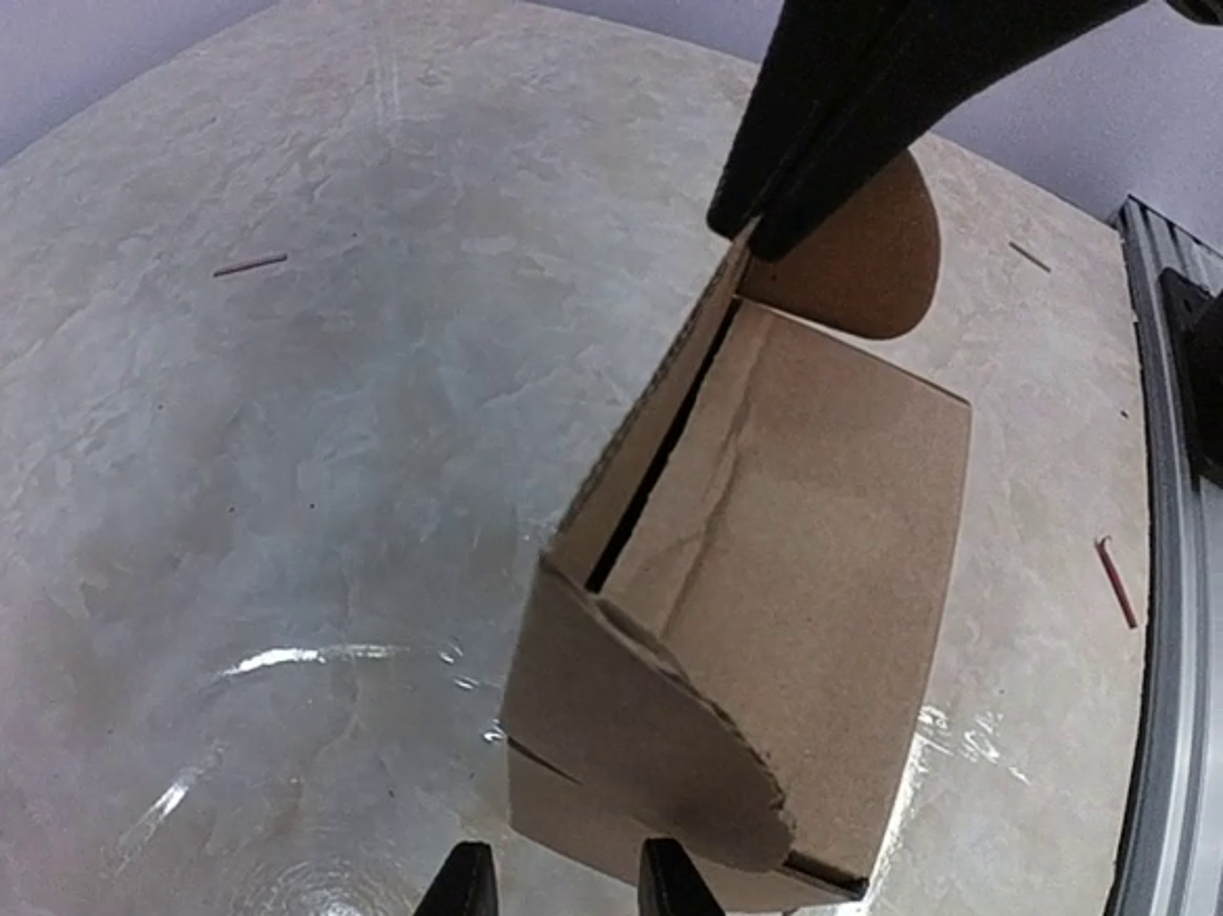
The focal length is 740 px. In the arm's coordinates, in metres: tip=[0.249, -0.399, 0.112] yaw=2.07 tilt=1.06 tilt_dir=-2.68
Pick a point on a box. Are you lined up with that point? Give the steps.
Box: at (695, 710)
Where the gripper would land if lowered straight down: (544, 909)
Offset right in the picture ≈ 0.011 m
Offset up in the picture ≈ 0.012 m
Picture right, in the arm's axes = (cos(yaw), sin(yaw)) = (cos(2.07), sin(2.07)) = (-0.479, 0.878)
Picture up, in the arm's axes = (-sin(yaw), cos(yaw)) = (-0.878, -0.479)
Move = offset right × picture right + offset up × picture up = 0.011 × (-0.479, 0.878) + 0.012 × (-0.878, -0.479) = (-0.016, 0.004) m
New position = tip + move = (0.249, -0.399) + (-0.016, 0.004) = (0.233, -0.395) m
Length of the move = √((-0.016)² + 0.004²) = 0.016 m
Lined up (within 0.02 m)? 0.016 < 0.02, so yes
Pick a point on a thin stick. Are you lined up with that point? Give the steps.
Thin stick: at (1109, 565)
Where the gripper would land if lowered straight down: (544, 909)
Offset right in the picture ≈ 0.236 m
Offset up in the picture ≈ 0.103 m
Picture right, in the arm's axes = (cos(yaw), sin(yaw)) = (cos(2.07), sin(2.07)) = (-0.479, 0.878)
Picture up, in the arm's axes = (-sin(yaw), cos(yaw)) = (-0.878, -0.479)
Move = offset right × picture right + offset up × picture up = 0.236 × (-0.479, 0.878) + 0.103 × (-0.878, -0.479) = (-0.203, 0.158) m
New position = tip + move = (0.249, -0.399) + (-0.203, 0.158) = (0.046, -0.241) m
Length of the move = √((-0.203)² + 0.158²) = 0.257 m
Lined up (within 0.02 m)? 0.257 ≥ 0.02, so no
